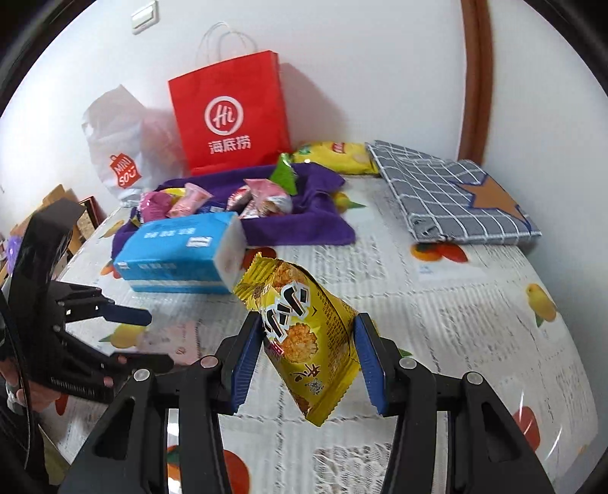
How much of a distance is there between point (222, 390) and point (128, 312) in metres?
0.186

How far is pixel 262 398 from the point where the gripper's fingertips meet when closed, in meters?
0.081

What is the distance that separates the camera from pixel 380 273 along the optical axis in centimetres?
24.5

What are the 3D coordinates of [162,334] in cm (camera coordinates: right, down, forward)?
(-13.8, 7.2, 18.1)

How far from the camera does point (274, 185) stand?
0.303 metres

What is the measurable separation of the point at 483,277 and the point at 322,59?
1.690ft

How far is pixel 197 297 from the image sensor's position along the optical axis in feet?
0.786

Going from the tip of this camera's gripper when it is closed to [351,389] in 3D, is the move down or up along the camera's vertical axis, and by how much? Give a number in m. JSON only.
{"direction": "down", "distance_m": 0.062}

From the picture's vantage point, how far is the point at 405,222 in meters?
0.310

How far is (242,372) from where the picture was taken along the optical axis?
0.241ft

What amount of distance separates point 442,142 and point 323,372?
630mm

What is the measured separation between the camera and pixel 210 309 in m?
0.227

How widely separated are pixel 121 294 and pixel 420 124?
694 millimetres

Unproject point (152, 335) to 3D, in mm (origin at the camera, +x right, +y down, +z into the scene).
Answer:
(-150, 73, 180)

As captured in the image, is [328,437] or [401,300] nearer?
[328,437]

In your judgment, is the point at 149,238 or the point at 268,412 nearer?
the point at 268,412

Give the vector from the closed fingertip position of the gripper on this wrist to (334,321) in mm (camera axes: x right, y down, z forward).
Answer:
(10, -10, -34)

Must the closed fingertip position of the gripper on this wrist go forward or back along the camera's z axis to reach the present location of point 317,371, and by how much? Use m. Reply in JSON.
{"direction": "back", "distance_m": 0.041}

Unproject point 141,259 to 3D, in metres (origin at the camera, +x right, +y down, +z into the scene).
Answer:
(-0.184, 0.001, 0.210)

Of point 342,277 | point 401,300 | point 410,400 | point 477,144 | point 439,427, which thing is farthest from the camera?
point 477,144

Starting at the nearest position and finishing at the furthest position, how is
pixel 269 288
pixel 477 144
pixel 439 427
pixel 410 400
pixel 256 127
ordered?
pixel 410 400
pixel 269 288
pixel 439 427
pixel 256 127
pixel 477 144

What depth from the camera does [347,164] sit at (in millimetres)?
443

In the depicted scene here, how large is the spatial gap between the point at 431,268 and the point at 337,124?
41.5cm

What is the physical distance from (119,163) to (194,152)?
207mm

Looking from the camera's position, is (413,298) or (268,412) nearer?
(268,412)

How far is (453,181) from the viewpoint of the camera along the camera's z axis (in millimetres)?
390

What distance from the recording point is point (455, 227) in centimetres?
26.0
